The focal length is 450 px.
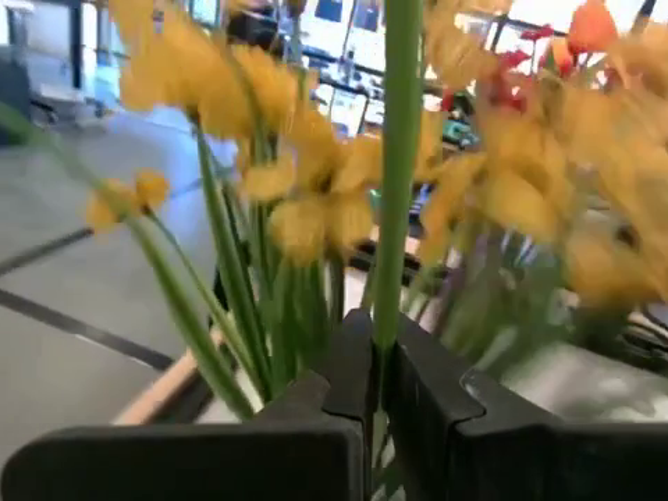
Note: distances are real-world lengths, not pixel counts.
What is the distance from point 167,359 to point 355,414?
1649mm

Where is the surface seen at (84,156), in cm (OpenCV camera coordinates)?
(-168.8, -63.5, 303.6)

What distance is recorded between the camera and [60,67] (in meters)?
3.81

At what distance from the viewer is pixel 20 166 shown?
267.9 centimetres

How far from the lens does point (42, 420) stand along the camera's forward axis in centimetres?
123.4

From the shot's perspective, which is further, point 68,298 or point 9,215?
point 9,215

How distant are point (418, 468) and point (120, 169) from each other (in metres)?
3.31

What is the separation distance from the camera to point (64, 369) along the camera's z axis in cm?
141.1

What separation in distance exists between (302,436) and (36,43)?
4.74 meters

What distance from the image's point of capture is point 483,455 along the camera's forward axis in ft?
0.16

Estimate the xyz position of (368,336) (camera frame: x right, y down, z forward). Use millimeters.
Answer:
(7, 17, 90)

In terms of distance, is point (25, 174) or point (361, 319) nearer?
point (361, 319)

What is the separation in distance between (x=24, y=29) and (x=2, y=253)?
199.7 cm

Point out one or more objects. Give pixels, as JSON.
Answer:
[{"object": "yellow sprays", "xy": [305, 224]}]

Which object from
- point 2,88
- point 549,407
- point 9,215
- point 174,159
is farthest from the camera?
point 174,159

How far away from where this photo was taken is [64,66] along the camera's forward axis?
3.79 metres

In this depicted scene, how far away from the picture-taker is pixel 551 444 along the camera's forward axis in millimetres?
35

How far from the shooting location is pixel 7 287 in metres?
1.68
